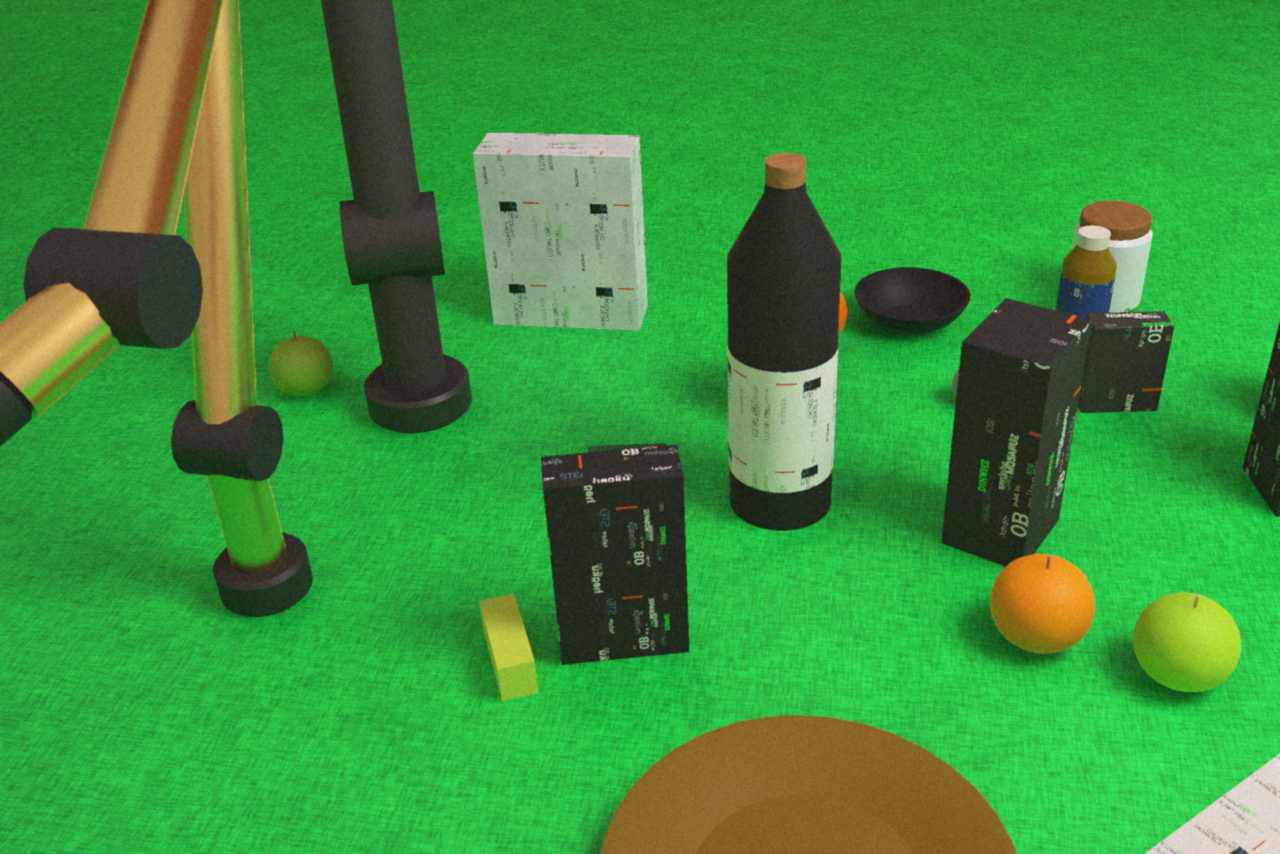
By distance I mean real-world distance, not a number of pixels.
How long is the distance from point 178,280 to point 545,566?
0.494 metres

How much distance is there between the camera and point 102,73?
7.309 feet

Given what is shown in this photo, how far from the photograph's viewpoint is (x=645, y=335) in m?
1.390

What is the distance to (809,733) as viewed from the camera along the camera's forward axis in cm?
88.8

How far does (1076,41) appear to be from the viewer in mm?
2131

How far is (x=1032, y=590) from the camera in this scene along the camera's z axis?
3.060 ft

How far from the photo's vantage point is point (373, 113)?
1.118 metres

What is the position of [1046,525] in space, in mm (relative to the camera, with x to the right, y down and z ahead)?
(330, 80, 1066)

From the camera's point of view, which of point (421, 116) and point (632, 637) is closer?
point (632, 637)

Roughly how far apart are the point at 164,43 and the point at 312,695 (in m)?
0.468

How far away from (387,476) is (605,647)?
0.324 m

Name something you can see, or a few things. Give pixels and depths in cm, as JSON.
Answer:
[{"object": "box", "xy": [1013, 430], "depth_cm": 98.3}]

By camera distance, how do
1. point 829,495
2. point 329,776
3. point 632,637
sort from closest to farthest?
point 329,776, point 632,637, point 829,495

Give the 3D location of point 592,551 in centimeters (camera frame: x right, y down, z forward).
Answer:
(-3.3, 8.7, 92.3)

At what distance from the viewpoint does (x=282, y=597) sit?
1.034 m

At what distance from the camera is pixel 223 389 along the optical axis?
0.956 meters

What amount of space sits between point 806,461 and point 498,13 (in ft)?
5.294
